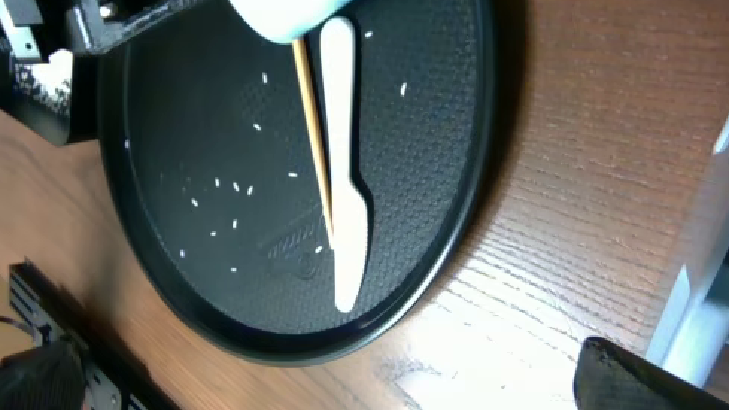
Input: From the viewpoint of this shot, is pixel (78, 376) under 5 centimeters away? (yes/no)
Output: no
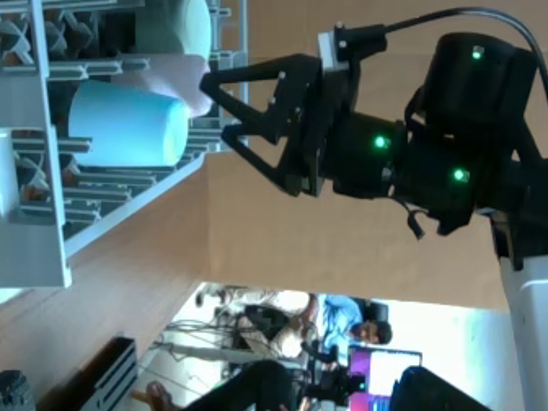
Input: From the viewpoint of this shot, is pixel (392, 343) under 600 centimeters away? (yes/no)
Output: yes
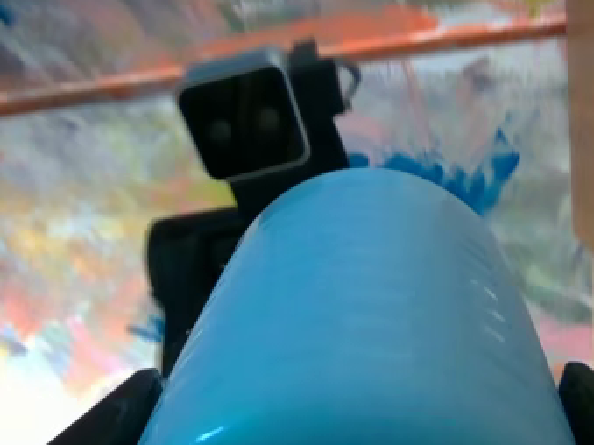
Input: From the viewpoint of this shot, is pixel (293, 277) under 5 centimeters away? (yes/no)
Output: no
